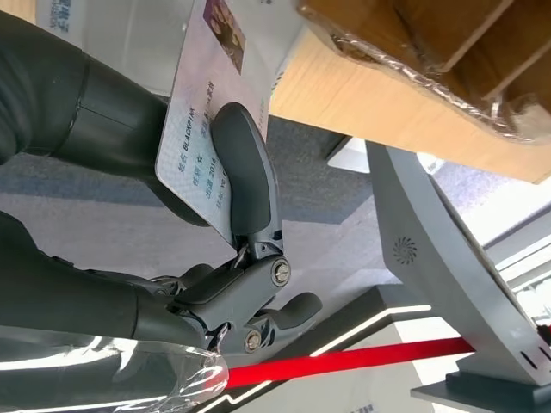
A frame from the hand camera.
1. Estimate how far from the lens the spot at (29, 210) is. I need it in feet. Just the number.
4.3
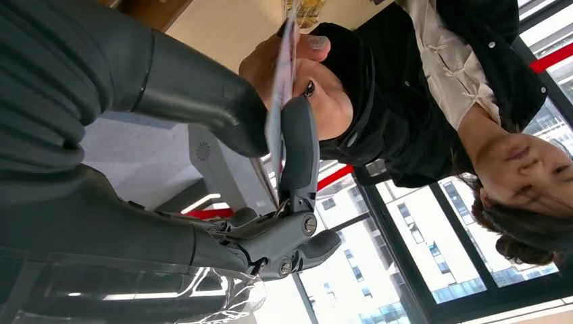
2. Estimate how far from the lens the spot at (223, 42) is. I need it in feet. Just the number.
1.5
